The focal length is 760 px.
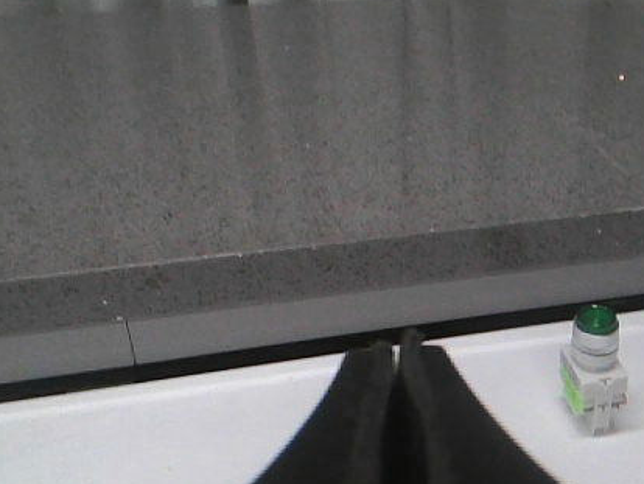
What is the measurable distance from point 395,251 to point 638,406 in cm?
18.8

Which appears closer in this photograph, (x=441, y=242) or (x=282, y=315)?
(x=441, y=242)

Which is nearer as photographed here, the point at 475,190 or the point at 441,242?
the point at 441,242

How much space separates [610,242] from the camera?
52.8cm

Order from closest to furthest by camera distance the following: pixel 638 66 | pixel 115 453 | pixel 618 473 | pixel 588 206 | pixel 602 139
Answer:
1. pixel 618 473
2. pixel 115 453
3. pixel 588 206
4. pixel 602 139
5. pixel 638 66

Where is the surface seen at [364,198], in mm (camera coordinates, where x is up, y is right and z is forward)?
(32, 31, 556)

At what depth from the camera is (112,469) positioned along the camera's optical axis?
0.482 meters

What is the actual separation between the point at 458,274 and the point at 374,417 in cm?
44.0

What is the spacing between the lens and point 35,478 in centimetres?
48.1

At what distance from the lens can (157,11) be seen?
3.409ft

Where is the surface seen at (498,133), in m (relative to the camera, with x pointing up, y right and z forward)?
(0.094, 0.152, 0.644)

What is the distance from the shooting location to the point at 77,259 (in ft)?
1.663

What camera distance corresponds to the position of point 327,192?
1.867 ft

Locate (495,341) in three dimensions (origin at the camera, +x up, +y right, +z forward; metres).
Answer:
(-0.073, 0.128, 0.555)

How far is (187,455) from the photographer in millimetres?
486

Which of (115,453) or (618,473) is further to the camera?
(115,453)

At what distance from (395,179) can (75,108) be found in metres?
0.340

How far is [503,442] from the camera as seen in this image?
8.5 centimetres

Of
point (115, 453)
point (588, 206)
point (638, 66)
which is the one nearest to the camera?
point (115, 453)

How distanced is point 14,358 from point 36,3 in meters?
0.685

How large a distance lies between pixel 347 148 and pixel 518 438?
0.277 metres

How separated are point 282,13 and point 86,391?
2.071 feet

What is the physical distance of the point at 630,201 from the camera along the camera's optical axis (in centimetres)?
52.5
